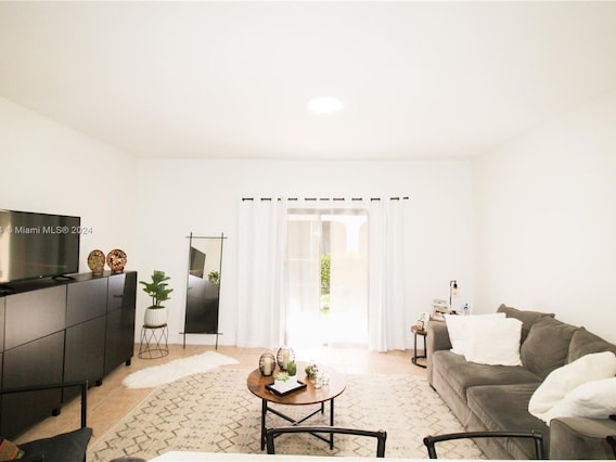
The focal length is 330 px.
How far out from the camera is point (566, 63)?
220 centimetres

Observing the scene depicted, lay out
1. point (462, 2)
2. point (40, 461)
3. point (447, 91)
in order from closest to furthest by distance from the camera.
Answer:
point (40, 461)
point (462, 2)
point (447, 91)

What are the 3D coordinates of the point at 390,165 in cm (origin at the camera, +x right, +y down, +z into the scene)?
(122, -97, 485)

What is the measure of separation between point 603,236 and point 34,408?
15.3ft

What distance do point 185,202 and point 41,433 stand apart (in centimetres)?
310

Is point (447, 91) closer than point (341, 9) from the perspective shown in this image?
No

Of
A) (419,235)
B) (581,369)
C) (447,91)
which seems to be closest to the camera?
(581,369)

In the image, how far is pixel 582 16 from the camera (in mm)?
1747

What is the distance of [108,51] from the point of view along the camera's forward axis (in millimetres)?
2037

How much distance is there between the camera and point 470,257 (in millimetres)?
4789

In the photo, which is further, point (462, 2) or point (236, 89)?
point (236, 89)

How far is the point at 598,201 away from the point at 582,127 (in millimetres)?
660

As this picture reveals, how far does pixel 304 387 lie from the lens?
2592 millimetres

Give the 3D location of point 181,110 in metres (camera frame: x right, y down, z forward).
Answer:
(-1.17, -1.12, 2.99)

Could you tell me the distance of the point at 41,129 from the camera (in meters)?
3.11

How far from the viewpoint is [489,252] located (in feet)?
14.3

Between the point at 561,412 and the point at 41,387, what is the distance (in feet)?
9.71

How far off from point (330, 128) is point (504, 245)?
256cm

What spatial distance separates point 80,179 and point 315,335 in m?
3.61

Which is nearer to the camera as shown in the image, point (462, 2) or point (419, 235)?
point (462, 2)

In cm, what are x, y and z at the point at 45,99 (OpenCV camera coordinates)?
(-227, -113, 275)

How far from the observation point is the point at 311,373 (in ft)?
8.99

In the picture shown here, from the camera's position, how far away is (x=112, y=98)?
2728mm
